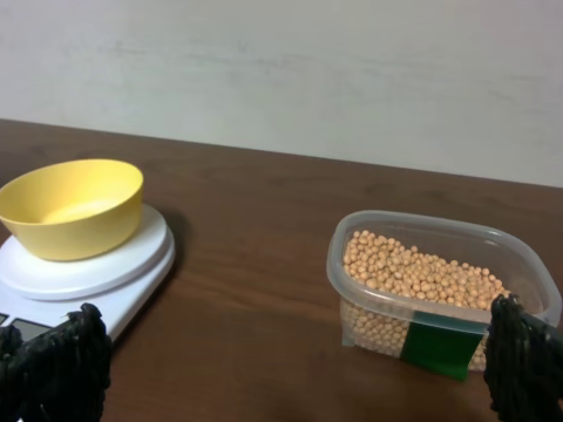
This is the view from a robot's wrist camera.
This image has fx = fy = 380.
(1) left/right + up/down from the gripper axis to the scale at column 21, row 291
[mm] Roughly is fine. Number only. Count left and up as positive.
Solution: 216, -114
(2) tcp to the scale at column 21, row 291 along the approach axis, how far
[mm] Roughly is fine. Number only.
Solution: 173
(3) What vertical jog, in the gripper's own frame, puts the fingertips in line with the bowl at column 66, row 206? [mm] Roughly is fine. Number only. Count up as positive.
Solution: -82
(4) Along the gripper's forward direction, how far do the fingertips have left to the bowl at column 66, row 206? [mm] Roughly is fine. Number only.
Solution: 267
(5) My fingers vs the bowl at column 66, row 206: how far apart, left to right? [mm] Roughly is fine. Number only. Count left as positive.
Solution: 223
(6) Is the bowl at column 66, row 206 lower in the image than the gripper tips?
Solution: no
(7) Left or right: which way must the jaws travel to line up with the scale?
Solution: left
